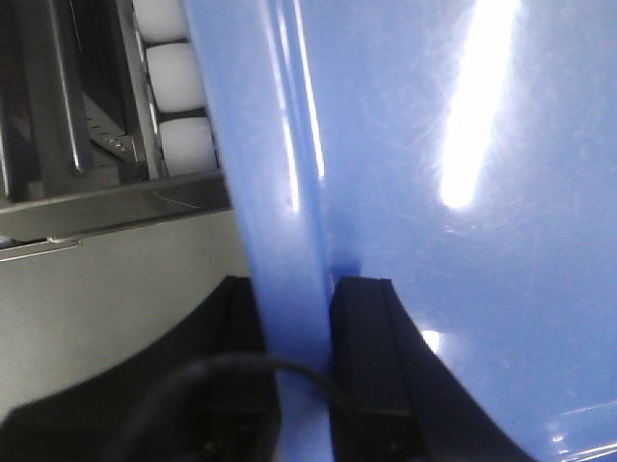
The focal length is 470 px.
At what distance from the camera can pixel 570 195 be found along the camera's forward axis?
0.14 metres

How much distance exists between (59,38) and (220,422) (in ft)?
0.70

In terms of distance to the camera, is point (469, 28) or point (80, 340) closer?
point (469, 28)

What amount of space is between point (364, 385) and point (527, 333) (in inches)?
4.05

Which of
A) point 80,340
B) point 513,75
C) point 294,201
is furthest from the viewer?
point 80,340

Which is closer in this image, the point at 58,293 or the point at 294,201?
the point at 294,201

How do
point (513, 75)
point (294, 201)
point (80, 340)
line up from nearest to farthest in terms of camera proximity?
point (294, 201)
point (513, 75)
point (80, 340)

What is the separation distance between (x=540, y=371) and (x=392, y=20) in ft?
0.40

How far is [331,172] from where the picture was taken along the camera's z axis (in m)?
0.13

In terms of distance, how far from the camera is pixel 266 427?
77 mm

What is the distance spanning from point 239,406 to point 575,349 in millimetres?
133

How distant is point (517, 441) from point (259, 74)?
0.16m

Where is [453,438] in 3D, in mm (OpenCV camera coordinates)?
(20, 30, 62)

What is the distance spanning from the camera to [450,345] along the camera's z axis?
152 mm

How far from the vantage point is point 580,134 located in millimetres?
134

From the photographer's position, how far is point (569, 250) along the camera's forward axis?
0.15 meters

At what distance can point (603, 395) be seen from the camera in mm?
170

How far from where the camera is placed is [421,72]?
0.12 metres

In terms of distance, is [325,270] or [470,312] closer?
[325,270]

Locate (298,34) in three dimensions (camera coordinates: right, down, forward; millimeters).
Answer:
(0, -42, 114)

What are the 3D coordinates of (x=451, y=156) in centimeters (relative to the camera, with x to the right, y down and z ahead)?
(4.2, -1.5, 12.9)

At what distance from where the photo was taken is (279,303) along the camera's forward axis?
91mm
